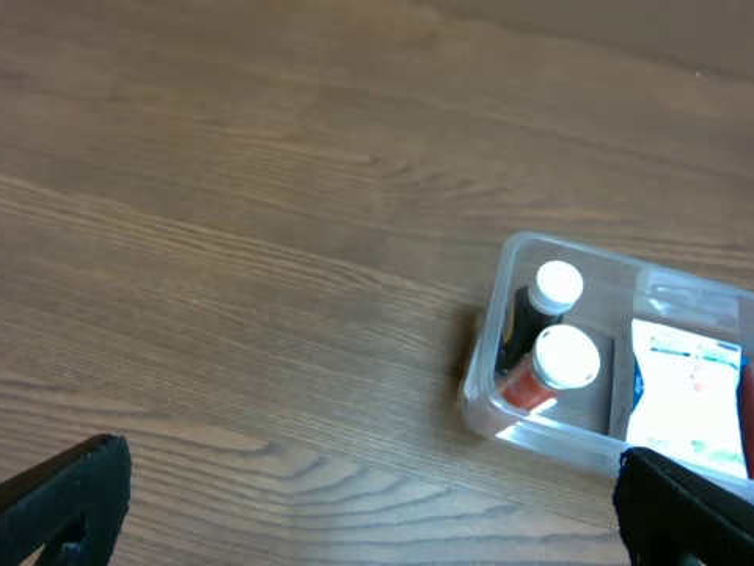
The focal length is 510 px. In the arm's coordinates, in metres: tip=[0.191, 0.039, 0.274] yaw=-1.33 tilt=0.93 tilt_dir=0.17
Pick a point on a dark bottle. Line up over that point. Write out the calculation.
Dark bottle: at (542, 301)
Where the gripper would land: (329, 521)
Gap right in the image ≈ 0.124 m
Gap up in the image ≈ 0.123 m
Image right, in the arm's axes = (cos(yaw), sin(yaw)) = (cos(-1.33), sin(-1.33)) = (0.238, -0.971)
Image up, in the arm's axes = (-sin(yaw), cos(yaw)) = (0.971, 0.238)
Move = gap right × image right + gap up × image up = 0.124 × (0.238, -0.971) + 0.123 × (0.971, 0.238) = (0.149, -0.091) m
Target = tip + move = (0.191, 0.039) + (0.149, -0.091) = (0.340, -0.052) m
Distance to move = √(0.149² + (-0.091)²) = 0.175 m
Lined up before the move (within 0.02 m)? 0.175 ≥ 0.02, so no
